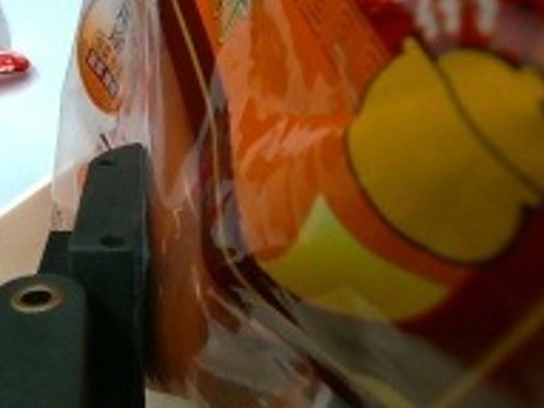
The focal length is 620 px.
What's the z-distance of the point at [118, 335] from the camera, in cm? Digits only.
8.5

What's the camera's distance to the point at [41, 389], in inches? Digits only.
2.4

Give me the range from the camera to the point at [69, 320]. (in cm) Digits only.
7.0

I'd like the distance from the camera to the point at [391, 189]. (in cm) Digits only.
5.1

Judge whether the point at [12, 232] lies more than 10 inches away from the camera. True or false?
False

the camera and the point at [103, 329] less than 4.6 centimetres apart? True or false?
False

